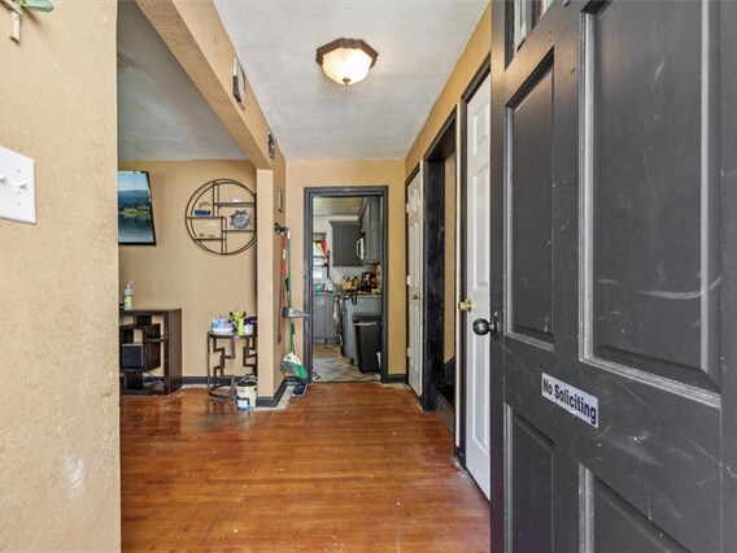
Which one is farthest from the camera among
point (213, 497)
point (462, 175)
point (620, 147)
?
point (462, 175)

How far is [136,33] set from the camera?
6.21ft

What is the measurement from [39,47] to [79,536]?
38.9 inches

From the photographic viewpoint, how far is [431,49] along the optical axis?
6.85 feet

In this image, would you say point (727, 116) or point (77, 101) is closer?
point (727, 116)

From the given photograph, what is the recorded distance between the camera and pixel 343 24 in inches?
72.3

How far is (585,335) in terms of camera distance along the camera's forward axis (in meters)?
0.73

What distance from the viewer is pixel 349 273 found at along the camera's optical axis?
7.21 m

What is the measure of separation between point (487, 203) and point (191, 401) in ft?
9.90

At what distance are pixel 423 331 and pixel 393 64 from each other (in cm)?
194

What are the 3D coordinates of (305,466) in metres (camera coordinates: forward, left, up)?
(2.16, 0.37, -1.10)

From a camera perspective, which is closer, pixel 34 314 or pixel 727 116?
pixel 727 116

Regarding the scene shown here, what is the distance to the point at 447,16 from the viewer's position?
1.82 metres

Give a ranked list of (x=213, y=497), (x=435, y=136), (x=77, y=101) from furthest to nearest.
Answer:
(x=435, y=136)
(x=213, y=497)
(x=77, y=101)

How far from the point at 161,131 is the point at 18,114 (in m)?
2.93

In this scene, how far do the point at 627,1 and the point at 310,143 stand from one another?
3044mm

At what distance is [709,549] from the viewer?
1.63 feet

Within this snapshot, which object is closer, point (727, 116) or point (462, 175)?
point (727, 116)

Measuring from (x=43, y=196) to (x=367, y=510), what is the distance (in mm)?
1748

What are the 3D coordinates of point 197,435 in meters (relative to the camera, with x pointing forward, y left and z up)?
(2.59, 1.20, -1.11)

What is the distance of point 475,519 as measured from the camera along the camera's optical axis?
171 cm

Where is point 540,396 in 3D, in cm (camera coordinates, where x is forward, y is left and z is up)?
(91, -40, -28)

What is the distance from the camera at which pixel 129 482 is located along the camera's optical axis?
77.7 inches
